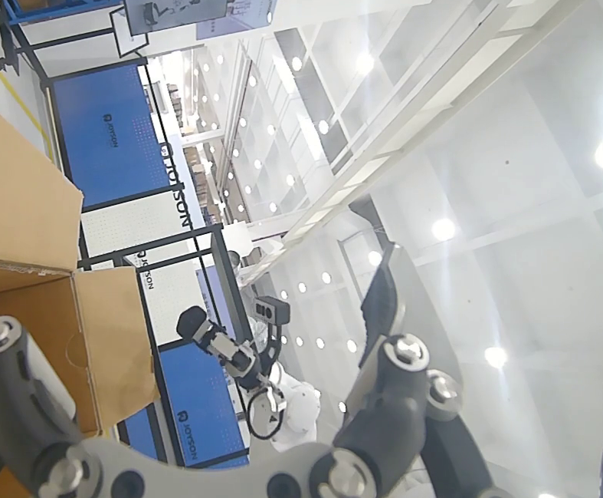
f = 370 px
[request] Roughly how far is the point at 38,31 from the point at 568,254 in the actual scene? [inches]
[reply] Straight line: 230.6 inches.
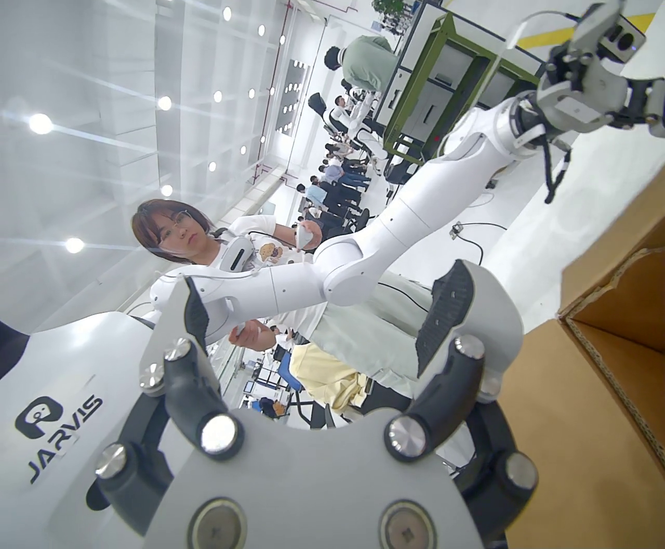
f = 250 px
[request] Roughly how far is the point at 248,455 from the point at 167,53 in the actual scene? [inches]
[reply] Straight line: 206.9 inches.
